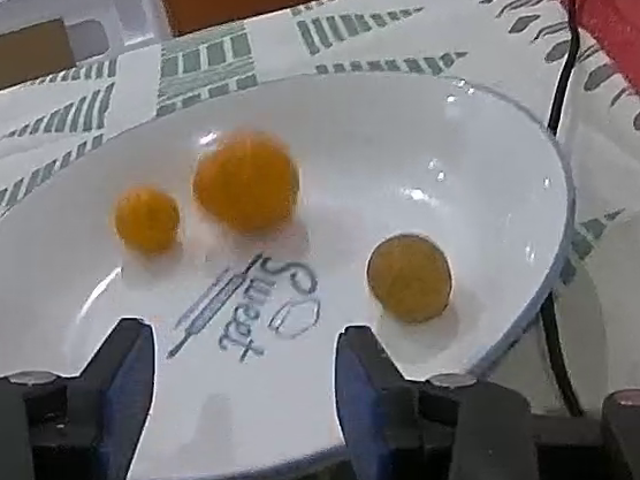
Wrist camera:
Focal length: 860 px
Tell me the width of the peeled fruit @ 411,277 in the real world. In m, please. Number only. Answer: 0.027
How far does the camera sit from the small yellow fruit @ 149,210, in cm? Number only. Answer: 31.6
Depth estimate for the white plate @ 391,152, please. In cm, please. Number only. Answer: 31.2
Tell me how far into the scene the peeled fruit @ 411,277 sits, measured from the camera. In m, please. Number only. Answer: 0.242
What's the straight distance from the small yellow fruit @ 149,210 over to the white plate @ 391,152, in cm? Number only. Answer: 9.2
